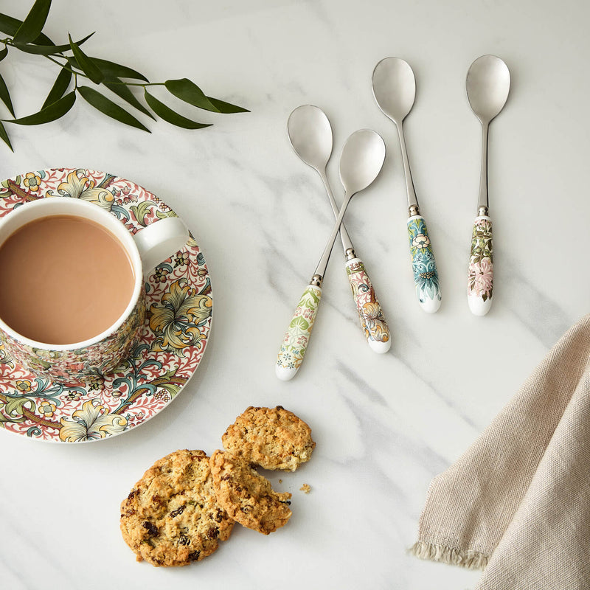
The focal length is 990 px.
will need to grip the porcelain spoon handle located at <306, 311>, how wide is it about 0.012 m
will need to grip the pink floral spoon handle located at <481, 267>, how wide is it about 0.014 m
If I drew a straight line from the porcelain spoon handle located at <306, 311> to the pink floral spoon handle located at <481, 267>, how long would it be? about 0.110 m
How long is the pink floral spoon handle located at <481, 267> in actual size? about 0.060 m
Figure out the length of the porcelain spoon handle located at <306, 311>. about 0.116 m
